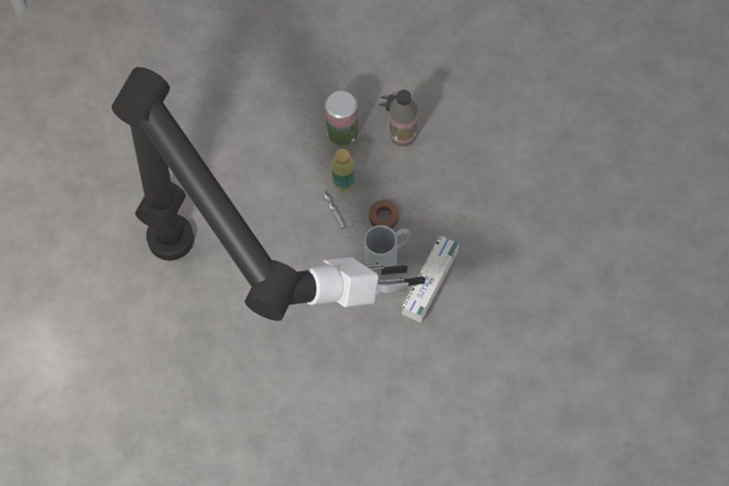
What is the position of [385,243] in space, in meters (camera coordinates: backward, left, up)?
(-3.097, -0.042, -0.001)

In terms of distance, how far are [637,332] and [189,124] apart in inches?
40.82

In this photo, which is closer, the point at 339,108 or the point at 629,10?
the point at 339,108

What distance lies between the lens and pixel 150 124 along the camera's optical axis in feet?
8.465

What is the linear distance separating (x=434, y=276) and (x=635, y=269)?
413 mm

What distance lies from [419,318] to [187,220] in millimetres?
519

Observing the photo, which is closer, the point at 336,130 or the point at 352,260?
the point at 352,260

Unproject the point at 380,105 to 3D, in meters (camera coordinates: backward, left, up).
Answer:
(-3.255, -0.035, 0.293)

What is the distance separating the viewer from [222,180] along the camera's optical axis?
3197mm

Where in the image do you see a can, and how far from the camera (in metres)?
(342, 118), 3.122 metres

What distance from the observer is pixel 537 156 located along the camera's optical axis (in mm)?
3211

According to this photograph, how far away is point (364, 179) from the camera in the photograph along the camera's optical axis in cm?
319.3

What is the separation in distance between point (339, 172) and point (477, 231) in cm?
30.8

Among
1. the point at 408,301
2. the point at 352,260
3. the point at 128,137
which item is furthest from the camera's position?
the point at 128,137

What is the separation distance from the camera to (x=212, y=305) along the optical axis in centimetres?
307.4

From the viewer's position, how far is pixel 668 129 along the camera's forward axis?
10.615ft

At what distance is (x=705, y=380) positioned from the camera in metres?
2.990

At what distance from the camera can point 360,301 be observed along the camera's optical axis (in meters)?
2.654
